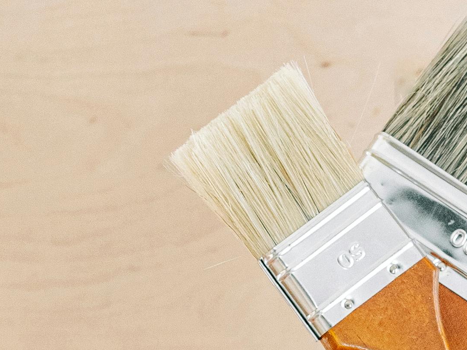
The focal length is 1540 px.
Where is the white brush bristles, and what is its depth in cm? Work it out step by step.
Location: (269, 161)
Edge pixels: (210, 207), (327, 117)
Span in pixels = √((327 - 210)² + (207 - 117)²) = 148 px
Actual span ≈ 5.5 cm
Depth = focal length · actual span / span in pixels = 1540 · 5.5 / 148 = 57.2 cm
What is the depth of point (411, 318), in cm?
56.8
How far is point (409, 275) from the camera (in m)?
0.568
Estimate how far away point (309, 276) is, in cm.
56.8
